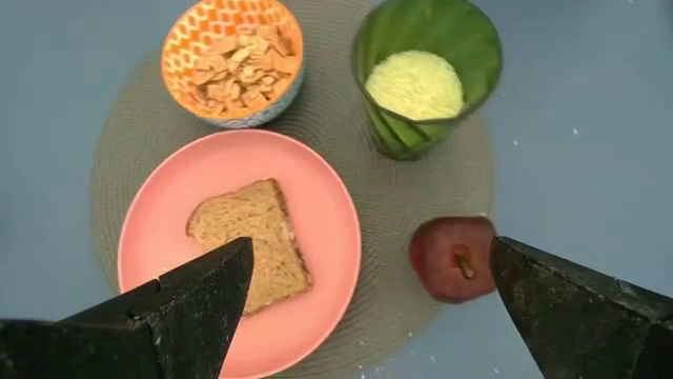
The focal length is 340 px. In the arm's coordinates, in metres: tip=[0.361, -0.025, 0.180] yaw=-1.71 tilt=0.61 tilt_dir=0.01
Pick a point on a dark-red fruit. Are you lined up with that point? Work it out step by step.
Dark-red fruit: at (452, 258)
Going straight down, the gripper lands at: (372, 265)
Error right in the picture ≈ 0.051 m
Error up in the picture ≈ 0.002 m
Picture right, in the arm's axes = (cos(yaw), sin(yaw)) = (cos(-1.71), sin(-1.71)) = (-0.139, -0.990)
Picture up, in the arm's axes = (-sin(yaw), cos(yaw)) = (0.990, -0.139)
Move = error right × picture right + error up × picture up = 0.051 × (-0.139, -0.990) + 0.002 × (0.990, -0.139) = (-0.005, -0.051) m
New position = tip + move = (0.361, -0.025) + (-0.005, -0.051) = (0.356, -0.076) m
Length of the move = √((-0.005)² + (-0.051)²) = 0.051 m
Lined up (within 0.02 m)? 0.051 ≥ 0.02, so no
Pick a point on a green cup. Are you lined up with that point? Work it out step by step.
Green cup: at (426, 74)
Going straight down, the gripper lands at: (372, 265)
Error right in the picture ≈ 0.043 m
Error up in the picture ≈ 0.135 m
Picture right, in the arm's axes = (cos(yaw), sin(yaw)) = (cos(-1.71), sin(-1.71)) = (-0.139, -0.990)
Picture up, in the arm's axes = (-sin(yaw), cos(yaw)) = (0.990, -0.139)
Move = error right × picture right + error up × picture up = 0.043 × (-0.139, -0.990) + 0.135 × (0.990, -0.139) = (0.128, -0.061) m
New position = tip + move = (0.361, -0.025) + (0.128, -0.061) = (0.489, -0.086) m
Length of the move = √(0.128² + (-0.061)²) = 0.142 m
Lined up (within 0.02 m)? 0.142 ≥ 0.02, so no
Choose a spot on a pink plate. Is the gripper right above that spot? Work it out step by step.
Pink plate: at (158, 226)
Going straight down, the gripper lands at: (372, 265)
Error right in the picture ≈ -0.181 m
Error up in the picture ≈ 0.031 m
Picture right, in the arm's axes = (cos(yaw), sin(yaw)) = (cos(-1.71), sin(-1.71)) = (-0.139, -0.990)
Picture up, in the arm's axes = (-sin(yaw), cos(yaw)) = (0.990, -0.139)
Move = error right × picture right + error up × picture up = -0.181 × (-0.139, -0.990) + 0.031 × (0.990, -0.139) = (0.056, 0.175) m
New position = tip + move = (0.361, -0.025) + (0.056, 0.175) = (0.417, 0.150) m
Length of the move = √(0.056² + 0.175²) = 0.184 m
Lined up (within 0.02 m)? 0.184 ≥ 0.02, so no
